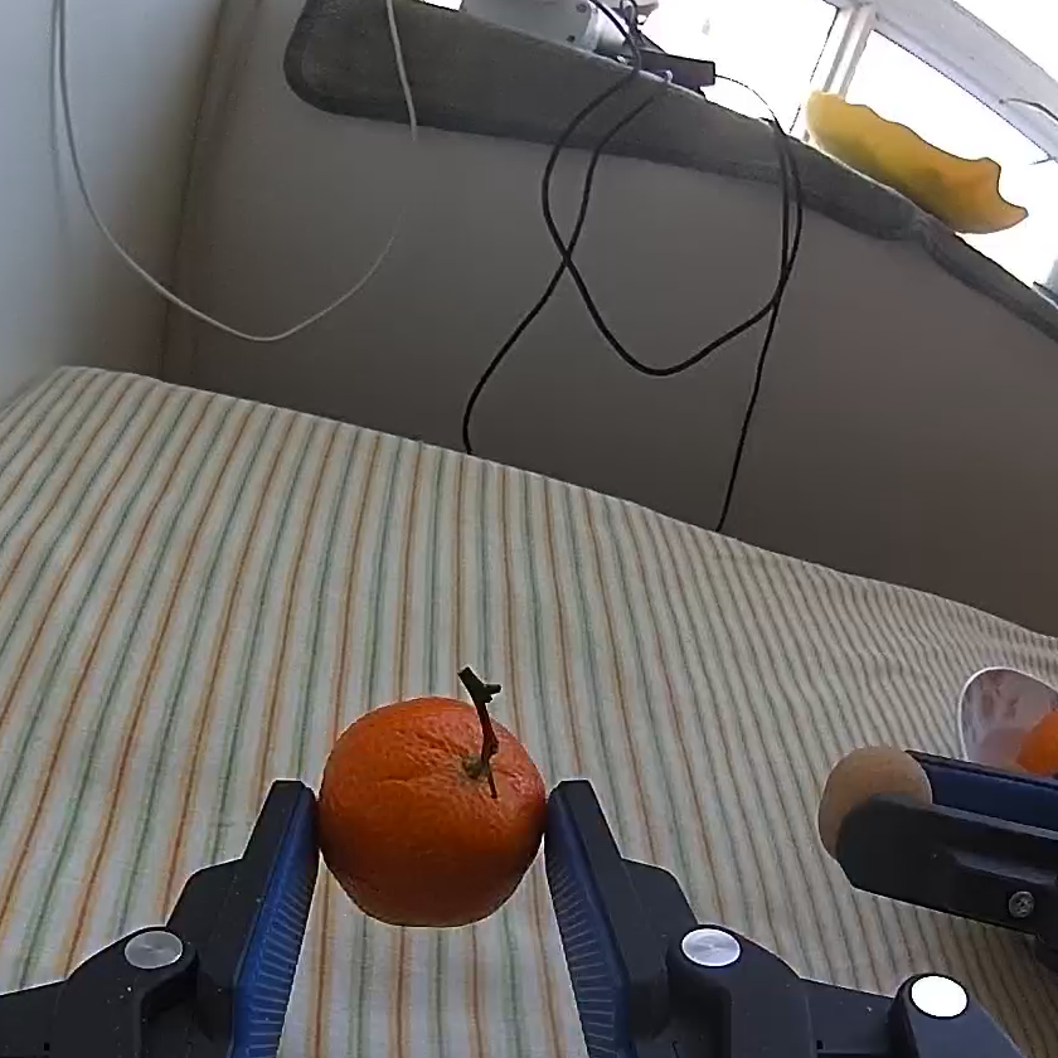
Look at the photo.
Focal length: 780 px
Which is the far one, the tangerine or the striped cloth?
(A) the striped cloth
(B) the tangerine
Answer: A
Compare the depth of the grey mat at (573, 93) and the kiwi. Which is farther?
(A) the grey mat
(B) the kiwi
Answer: A
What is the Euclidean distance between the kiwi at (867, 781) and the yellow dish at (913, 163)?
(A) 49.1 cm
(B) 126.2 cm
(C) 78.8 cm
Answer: A
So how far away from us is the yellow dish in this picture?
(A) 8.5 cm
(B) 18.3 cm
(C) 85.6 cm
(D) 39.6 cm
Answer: D
